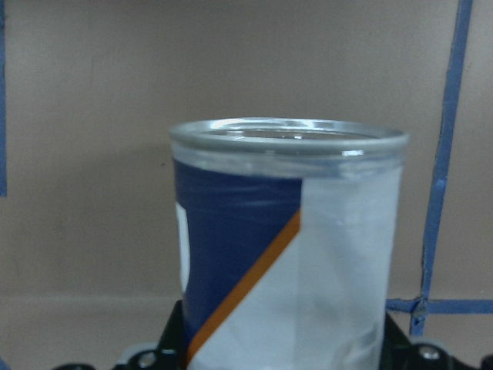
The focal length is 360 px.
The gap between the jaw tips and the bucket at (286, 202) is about 58 millimeters.
